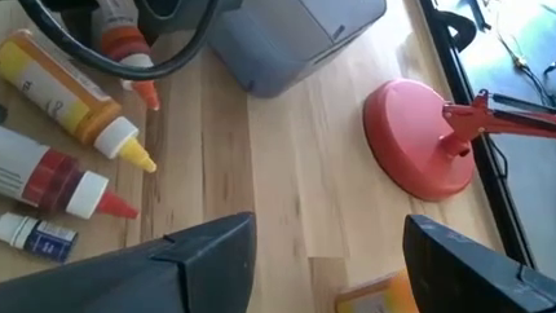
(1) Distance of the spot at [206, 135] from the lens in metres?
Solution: The camera is 0.346 m from the spot at [206, 135].
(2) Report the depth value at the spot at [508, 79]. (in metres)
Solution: Depth: 2.687 m.
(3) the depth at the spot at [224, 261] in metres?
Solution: Approximately 0.080 m.
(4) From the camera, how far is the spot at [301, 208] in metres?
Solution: The spot at [301, 208] sits about 0.359 m away.
